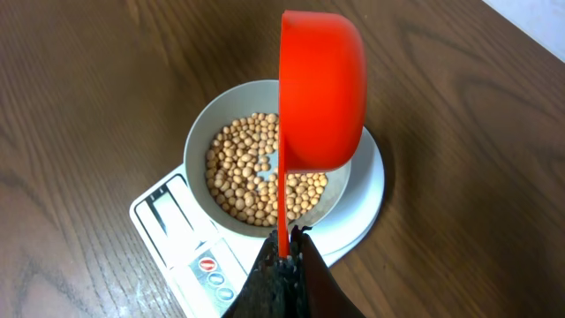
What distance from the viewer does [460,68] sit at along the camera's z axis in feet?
1.036

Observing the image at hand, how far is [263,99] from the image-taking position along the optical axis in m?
0.234

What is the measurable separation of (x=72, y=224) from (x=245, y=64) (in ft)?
0.793

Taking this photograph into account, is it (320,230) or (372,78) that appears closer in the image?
(320,230)

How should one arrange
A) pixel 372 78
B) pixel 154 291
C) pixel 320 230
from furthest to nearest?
pixel 372 78 > pixel 154 291 > pixel 320 230

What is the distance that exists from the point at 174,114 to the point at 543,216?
1.239ft

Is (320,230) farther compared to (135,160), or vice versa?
(135,160)

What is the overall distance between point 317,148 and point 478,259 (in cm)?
25.0

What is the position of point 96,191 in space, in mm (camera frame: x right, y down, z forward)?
(-184, 34, 286)

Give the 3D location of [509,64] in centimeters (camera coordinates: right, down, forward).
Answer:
(25.6, -10.3, 31.5)

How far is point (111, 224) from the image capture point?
0.276m

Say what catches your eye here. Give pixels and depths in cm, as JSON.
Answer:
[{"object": "scoop", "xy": [320, 97], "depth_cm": 8.8}, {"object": "bowl", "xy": [199, 151], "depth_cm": 22.0}]

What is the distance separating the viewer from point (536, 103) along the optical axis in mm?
300

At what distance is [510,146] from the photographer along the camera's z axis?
0.941 ft

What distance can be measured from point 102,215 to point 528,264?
1.306ft

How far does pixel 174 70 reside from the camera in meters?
0.327

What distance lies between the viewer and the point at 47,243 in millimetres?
272

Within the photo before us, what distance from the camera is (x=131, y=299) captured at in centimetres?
25.5
